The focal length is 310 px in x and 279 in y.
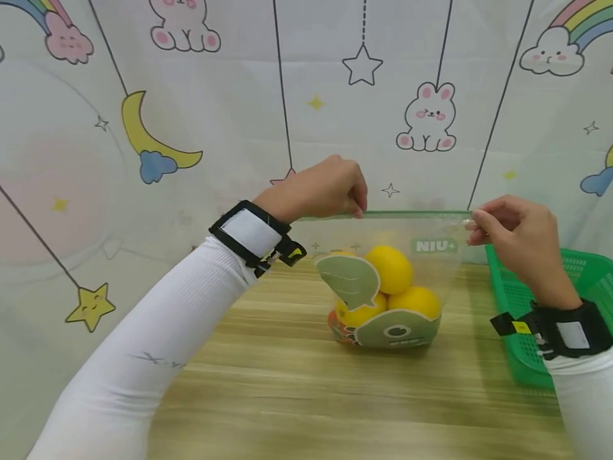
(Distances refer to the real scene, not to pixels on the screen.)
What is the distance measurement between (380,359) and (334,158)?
1.318 ft

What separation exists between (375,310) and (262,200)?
271mm

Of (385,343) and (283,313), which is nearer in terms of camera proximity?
(385,343)

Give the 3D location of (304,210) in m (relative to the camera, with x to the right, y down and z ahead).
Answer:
(-0.001, -0.024, 0.337)

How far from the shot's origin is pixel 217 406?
49.6 centimetres

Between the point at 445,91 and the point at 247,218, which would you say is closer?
the point at 247,218

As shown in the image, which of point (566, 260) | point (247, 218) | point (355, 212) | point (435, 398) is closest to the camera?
point (247, 218)

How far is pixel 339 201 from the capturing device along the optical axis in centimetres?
35.8

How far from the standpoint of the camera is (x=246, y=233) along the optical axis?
302 millimetres

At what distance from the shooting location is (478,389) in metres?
0.482

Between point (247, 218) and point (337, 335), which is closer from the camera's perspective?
point (247, 218)

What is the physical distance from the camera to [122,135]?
0.614 metres

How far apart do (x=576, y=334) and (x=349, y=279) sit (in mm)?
276

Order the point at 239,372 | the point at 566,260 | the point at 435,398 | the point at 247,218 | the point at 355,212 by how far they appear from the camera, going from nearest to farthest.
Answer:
the point at 247,218 < the point at 355,212 < the point at 435,398 < the point at 239,372 < the point at 566,260

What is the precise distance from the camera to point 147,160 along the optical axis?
68.0 centimetres

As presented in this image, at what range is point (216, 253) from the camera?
0.984 ft

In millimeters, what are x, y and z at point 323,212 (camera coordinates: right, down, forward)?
(19, -22, 352)

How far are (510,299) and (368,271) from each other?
0.949 feet

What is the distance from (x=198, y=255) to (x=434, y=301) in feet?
1.190

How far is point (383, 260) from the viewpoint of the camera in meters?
0.485

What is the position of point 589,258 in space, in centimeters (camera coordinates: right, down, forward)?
(62.0, 7.0, 61.2)

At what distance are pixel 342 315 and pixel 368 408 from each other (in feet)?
0.522

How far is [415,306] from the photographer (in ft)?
1.548
